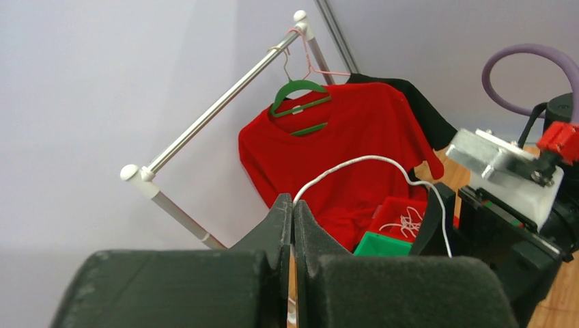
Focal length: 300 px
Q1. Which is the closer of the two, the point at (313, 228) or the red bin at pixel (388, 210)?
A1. the point at (313, 228)

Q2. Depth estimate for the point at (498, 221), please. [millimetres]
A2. 214 mm

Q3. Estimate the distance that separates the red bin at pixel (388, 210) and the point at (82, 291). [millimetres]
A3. 799 mm

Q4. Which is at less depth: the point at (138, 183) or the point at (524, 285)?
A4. the point at (524, 285)

